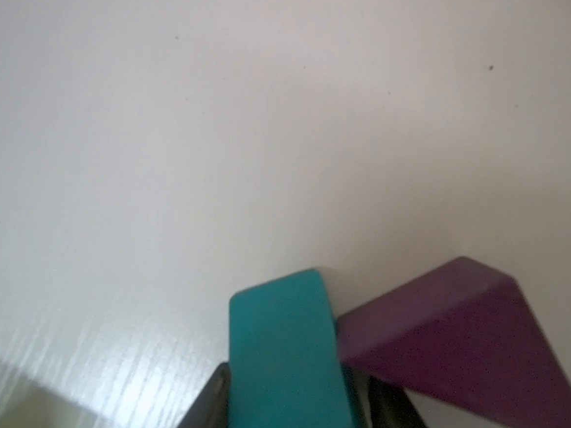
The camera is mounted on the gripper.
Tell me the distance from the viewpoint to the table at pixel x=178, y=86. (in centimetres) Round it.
11
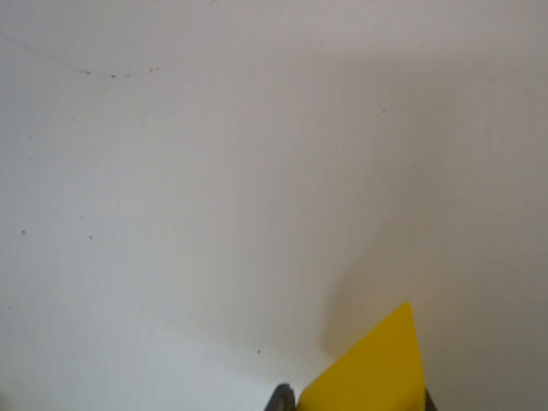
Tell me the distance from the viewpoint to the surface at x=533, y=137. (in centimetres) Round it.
9
